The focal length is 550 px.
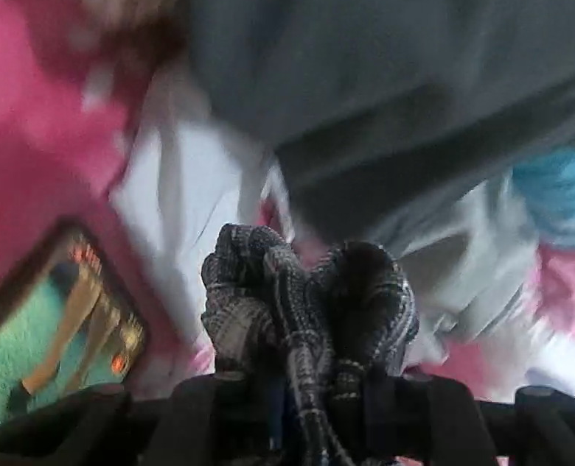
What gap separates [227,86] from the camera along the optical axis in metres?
0.153

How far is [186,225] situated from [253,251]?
105 millimetres

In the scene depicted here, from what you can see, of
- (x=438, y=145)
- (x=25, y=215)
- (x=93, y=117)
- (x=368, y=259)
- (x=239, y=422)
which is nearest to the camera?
(x=239, y=422)

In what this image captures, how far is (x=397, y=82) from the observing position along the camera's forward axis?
168mm

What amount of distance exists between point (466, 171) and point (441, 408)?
0.168 metres

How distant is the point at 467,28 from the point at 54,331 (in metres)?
0.173

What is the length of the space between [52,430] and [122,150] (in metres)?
0.152

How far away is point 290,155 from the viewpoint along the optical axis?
0.245 metres

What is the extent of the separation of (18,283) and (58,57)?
81 millimetres

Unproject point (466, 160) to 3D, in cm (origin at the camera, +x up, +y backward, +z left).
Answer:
(3.2, -23.1, -7.8)

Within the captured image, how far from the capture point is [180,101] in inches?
8.56

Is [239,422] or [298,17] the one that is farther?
[298,17]

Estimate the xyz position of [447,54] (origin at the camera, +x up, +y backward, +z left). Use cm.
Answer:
(5.6, -16.0, -4.9)

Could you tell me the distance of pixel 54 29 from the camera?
6.87 inches

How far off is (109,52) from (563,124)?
0.640 ft

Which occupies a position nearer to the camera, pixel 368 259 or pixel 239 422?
pixel 239 422

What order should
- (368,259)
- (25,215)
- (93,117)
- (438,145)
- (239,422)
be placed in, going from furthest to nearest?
1. (438,145)
2. (93,117)
3. (25,215)
4. (368,259)
5. (239,422)

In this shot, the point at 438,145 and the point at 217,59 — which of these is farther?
the point at 438,145

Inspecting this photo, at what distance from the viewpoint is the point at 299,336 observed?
0.113m

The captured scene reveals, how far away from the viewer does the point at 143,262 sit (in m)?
0.220

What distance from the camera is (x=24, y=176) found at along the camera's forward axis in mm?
170

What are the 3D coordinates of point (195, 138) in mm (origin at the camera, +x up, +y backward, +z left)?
(40, -230, 39)

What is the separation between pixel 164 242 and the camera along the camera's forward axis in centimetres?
22.6
